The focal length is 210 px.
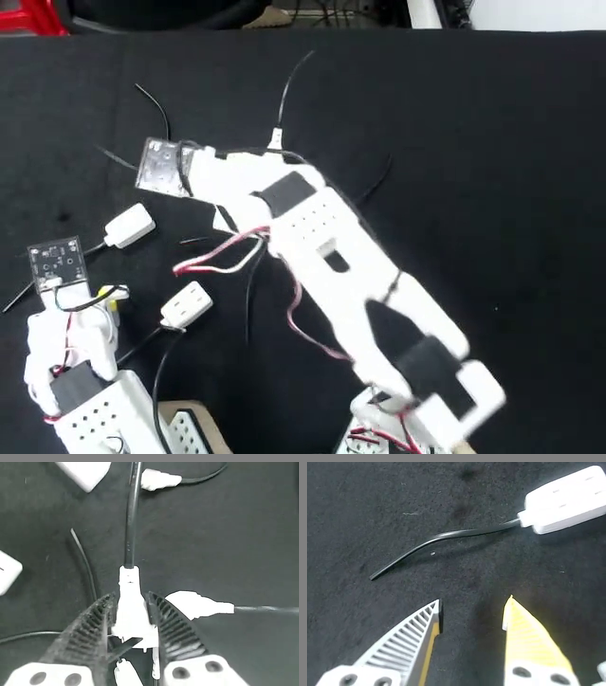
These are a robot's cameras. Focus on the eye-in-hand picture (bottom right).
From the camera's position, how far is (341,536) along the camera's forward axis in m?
0.205

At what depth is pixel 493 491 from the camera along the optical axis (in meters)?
0.179

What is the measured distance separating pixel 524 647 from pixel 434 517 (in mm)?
132

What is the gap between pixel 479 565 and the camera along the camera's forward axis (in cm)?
16.5

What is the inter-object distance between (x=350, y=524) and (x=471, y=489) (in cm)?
12.0

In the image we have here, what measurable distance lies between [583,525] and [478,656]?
0.396 ft

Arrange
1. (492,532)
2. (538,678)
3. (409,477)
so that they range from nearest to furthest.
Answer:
(538,678) → (492,532) → (409,477)

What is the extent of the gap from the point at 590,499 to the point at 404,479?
0.157m

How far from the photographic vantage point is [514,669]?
0.078 m

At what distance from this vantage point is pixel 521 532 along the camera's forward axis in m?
0.164

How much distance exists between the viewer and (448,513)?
18.4 cm

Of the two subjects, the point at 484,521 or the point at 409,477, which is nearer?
the point at 484,521

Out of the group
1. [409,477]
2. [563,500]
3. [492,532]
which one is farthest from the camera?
[409,477]

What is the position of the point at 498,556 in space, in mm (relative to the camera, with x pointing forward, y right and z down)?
(164, 36, -11)

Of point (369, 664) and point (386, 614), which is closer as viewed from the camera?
point (369, 664)

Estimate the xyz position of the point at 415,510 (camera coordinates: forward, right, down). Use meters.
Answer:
(0.193, -0.033, -0.055)

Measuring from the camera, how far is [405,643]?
0.094m

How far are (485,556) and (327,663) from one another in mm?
156

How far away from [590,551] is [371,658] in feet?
0.500

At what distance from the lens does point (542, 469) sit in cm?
17.4

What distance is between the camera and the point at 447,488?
0.191m

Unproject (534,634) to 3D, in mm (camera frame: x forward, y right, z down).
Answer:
(100, 39, 30)
